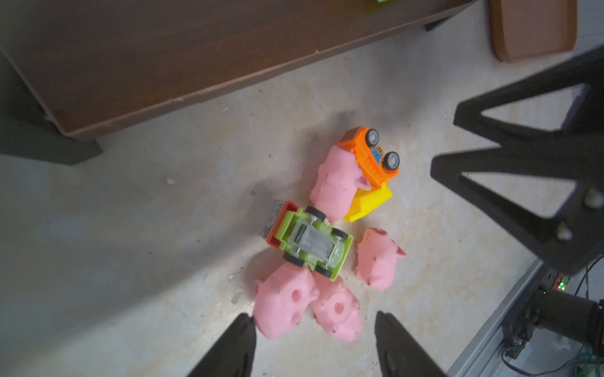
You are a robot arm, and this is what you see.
Input: distance from camera to the spot at <265, 87>? Report lengths in millimetres. Leave out the unit.
Output: 135
Input: How far away from the viewer does the spot at <432, 89> sit? Report lengths in millimetres. Leave out the unit.
Output: 213
Input: Quick one: the spot at <415, 230> or the spot at <361, 159>, which is farther out from the camera?
Output: spot at <415, 230>
Input: What's the front-to-back distance from the spot at <80, 209> to the spot at <539, 299>, relative to the camera? Report lengths in millimetres. Leave out the unit.
Output: 228
